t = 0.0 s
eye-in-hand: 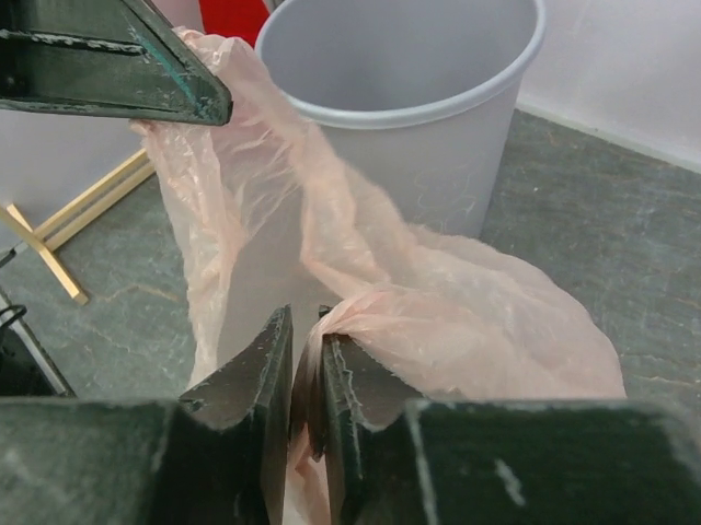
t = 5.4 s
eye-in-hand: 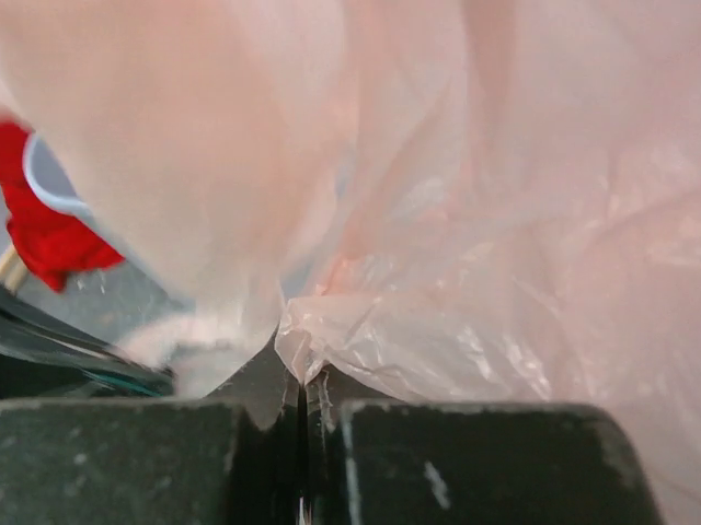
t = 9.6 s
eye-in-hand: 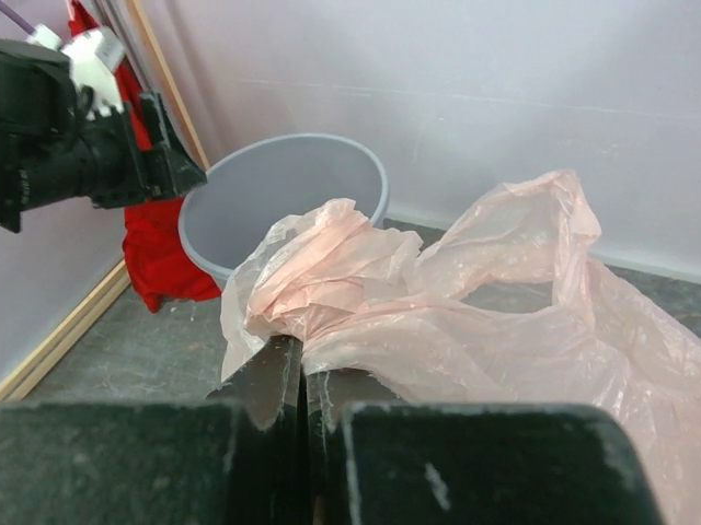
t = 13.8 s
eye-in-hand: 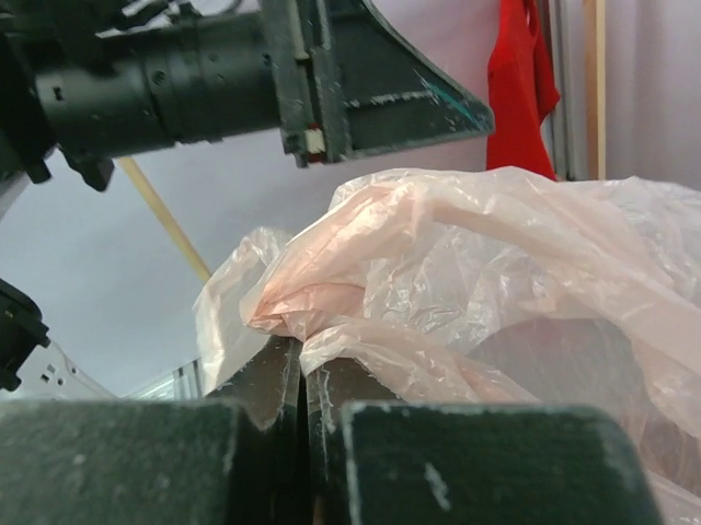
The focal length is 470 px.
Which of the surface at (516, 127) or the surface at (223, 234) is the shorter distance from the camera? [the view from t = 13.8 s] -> Depth-wise, of the surface at (516, 127) and the surface at (223, 234), the nearer is the surface at (516, 127).
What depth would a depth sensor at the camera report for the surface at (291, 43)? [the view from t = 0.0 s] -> Along the camera's viewing axis, the surface at (291, 43) is 46 centimeters out.
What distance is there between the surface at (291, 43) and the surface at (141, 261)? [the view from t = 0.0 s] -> Measured point to point, the surface at (291, 43) and the surface at (141, 261) are 37 centimeters apart.
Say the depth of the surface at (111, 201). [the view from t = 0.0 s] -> From where the picture was taken, the surface at (111, 201) is about 72 centimeters away.
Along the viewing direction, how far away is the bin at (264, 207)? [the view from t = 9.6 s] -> The bin at (264, 207) lies at roughly 65 centimeters from the camera.
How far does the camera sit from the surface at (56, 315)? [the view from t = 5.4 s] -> The camera sees the surface at (56, 315) at a depth of 67 centimeters.
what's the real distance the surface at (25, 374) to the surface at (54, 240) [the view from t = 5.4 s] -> The surface at (54, 240) lies at a distance from the surface at (25, 374) of about 61 centimeters.
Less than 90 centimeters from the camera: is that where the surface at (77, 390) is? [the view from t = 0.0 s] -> Yep.
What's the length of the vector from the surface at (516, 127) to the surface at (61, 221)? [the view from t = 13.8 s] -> The surface at (516, 127) and the surface at (61, 221) sit about 59 centimeters from each other.
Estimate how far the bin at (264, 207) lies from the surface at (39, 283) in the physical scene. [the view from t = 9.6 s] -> The distance of the surface at (39, 283) from the bin at (264, 207) is about 50 centimeters.
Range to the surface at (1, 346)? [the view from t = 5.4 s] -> The surface at (1, 346) appears at a camera distance of 16 centimeters.
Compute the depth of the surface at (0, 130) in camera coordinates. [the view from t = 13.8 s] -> The z-distance from the camera to the surface at (0, 130) is 20 centimeters.
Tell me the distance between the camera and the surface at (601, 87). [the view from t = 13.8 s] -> The distance from the camera to the surface at (601, 87) comes out to 71 centimeters.
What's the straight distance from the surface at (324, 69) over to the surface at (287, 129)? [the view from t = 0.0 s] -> distance from the surface at (324, 69) to the surface at (287, 129) is roughly 35 centimeters
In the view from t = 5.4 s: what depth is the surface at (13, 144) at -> From where the picture was taken, the surface at (13, 144) is about 51 centimeters away.
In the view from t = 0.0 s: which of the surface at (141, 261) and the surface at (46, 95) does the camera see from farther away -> When the surface at (141, 261) and the surface at (46, 95) are compared by camera distance, the farther is the surface at (141, 261).
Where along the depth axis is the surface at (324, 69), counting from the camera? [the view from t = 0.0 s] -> From the lens, the surface at (324, 69) is about 51 centimeters away.
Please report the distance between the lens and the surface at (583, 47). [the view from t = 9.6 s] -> The surface at (583, 47) has a depth from the camera of 58 centimeters.
